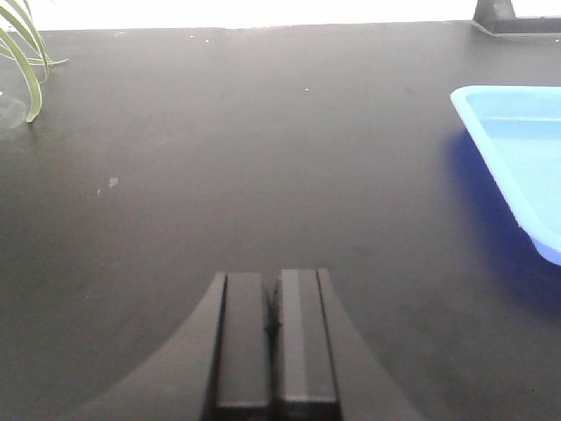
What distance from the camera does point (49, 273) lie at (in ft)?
0.992

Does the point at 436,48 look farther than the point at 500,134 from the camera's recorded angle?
Yes

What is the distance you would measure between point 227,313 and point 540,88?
0.479 metres

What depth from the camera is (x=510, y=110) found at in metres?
0.455

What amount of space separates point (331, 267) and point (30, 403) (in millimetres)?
191

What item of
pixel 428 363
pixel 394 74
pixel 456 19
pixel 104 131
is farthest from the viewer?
pixel 456 19

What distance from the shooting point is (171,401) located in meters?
0.066

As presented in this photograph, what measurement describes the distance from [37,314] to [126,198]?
123 mm

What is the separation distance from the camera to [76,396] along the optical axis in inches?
9.05

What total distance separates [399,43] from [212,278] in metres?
0.541

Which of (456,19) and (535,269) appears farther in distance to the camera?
(456,19)

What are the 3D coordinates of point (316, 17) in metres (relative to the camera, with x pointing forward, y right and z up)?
(0.784, 0.082, 0.316)

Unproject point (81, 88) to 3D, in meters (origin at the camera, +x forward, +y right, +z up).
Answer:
(0.571, -0.249, 0.137)

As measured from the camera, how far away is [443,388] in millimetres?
227

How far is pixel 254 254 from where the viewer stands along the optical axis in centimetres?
31.2

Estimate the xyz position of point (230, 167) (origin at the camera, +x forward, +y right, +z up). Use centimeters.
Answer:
(40.8, -3.8, 2.4)

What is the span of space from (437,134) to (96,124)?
36.6cm

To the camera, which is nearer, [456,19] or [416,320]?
[416,320]

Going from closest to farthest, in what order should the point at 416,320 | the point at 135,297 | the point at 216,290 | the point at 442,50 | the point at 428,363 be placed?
the point at 216,290 < the point at 428,363 < the point at 416,320 < the point at 135,297 < the point at 442,50

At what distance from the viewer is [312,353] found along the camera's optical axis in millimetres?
83

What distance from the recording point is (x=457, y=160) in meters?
0.402

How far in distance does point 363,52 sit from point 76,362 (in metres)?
0.568

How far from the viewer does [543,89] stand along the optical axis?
0.449 meters
